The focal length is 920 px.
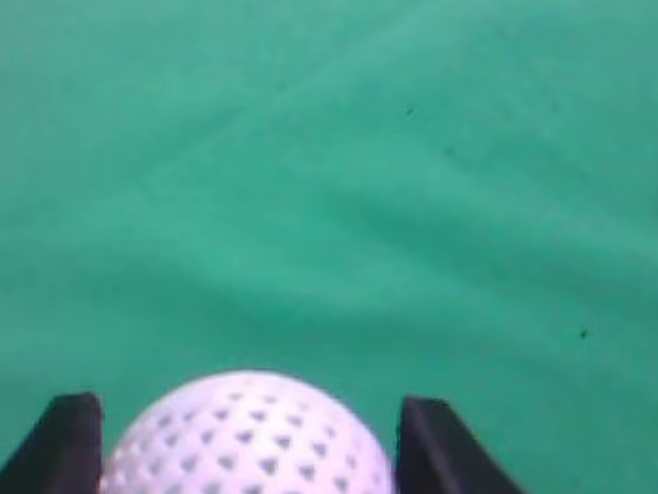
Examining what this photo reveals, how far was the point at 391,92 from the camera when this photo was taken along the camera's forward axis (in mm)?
264

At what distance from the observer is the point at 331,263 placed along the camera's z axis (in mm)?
258

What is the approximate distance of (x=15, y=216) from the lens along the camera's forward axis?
24.1 centimetres

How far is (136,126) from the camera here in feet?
0.817

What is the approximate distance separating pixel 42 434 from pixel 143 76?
165 millimetres

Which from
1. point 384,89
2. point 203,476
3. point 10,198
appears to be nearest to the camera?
point 203,476

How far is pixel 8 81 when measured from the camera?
243 mm

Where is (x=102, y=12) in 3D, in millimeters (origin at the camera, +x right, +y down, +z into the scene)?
(-62, -65, 249)

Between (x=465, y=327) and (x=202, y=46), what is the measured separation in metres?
0.108

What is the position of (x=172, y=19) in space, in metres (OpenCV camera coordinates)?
(-0.044, -0.063, 0.253)

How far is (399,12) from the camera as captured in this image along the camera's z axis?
0.872 ft

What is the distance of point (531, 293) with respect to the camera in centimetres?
26.8

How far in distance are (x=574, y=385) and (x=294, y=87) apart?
0.377 feet

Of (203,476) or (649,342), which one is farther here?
(649,342)

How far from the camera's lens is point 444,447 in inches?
4.08

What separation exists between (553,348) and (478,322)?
0.023 m

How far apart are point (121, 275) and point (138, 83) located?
2.09 inches

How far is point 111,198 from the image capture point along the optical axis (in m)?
0.247

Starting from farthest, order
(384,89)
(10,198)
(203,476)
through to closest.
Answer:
(384,89) → (10,198) → (203,476)

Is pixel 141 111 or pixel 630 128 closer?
pixel 141 111

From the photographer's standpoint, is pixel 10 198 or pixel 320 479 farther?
pixel 10 198

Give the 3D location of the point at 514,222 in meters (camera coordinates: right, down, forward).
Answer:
(0.052, -0.007, 0.268)

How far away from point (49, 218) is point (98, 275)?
2.0 centimetres
